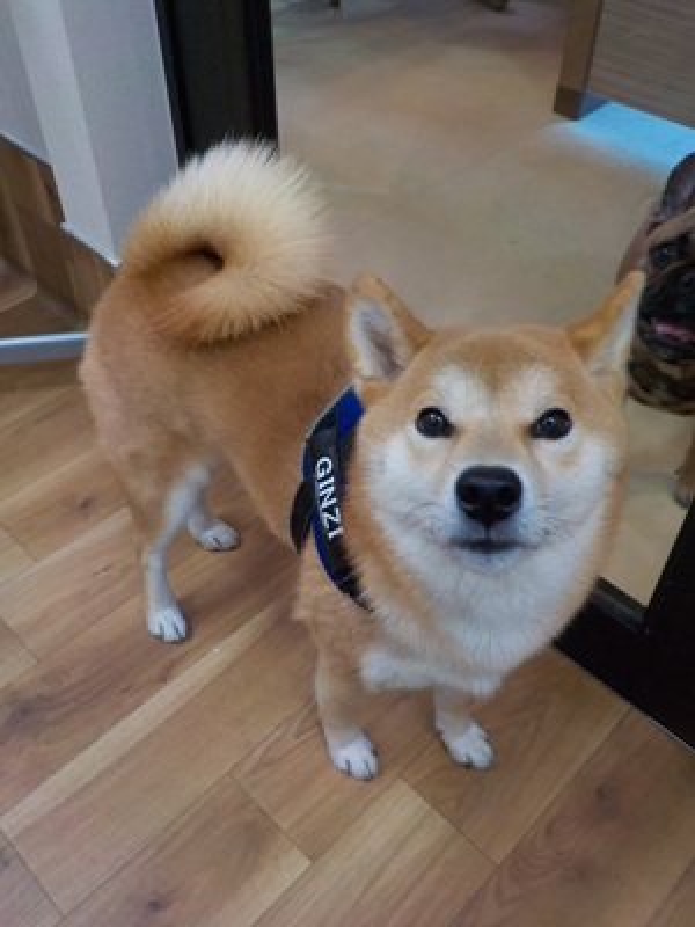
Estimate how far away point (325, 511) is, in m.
0.517
